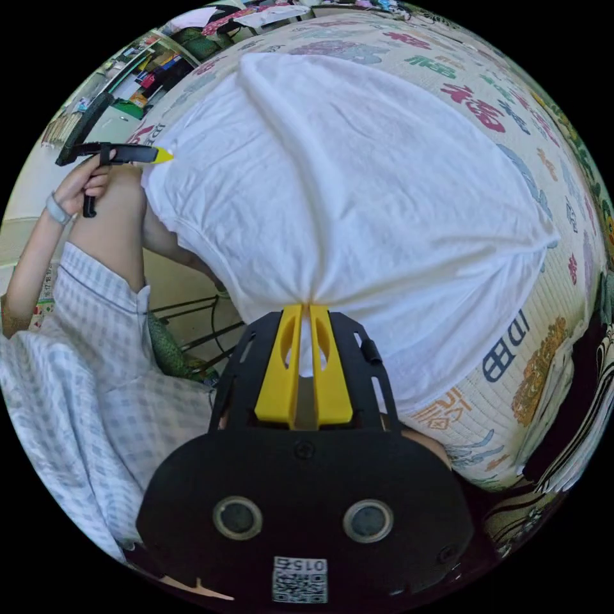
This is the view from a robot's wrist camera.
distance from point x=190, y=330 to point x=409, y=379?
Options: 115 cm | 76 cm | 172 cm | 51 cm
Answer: 115 cm
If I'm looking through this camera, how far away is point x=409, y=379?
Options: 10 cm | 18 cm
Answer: 18 cm
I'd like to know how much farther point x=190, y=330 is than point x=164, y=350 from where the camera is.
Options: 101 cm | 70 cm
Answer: 70 cm
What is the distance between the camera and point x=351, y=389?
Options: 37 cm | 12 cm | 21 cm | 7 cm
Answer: 7 cm
